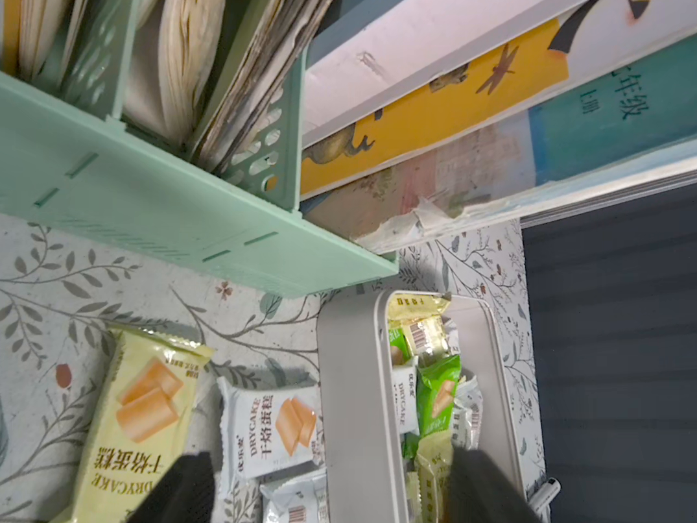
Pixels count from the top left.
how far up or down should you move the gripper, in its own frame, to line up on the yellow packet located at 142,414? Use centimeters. Down: 7 centimeters.
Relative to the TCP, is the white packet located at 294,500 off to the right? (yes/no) No.
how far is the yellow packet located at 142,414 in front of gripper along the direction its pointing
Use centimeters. 8 centimeters.
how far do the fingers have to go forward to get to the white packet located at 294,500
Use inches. 4 inches.
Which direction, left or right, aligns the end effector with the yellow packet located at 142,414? Left.
